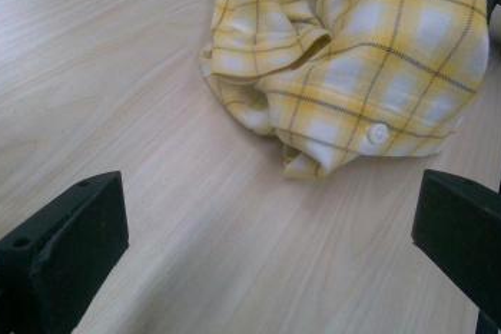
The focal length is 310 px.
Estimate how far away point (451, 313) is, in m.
0.159
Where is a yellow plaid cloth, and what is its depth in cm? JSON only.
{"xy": [345, 69], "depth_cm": 13.5}
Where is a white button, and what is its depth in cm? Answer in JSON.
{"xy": [377, 129], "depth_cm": 14.7}
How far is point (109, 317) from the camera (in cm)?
12.7
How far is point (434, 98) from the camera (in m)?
0.148
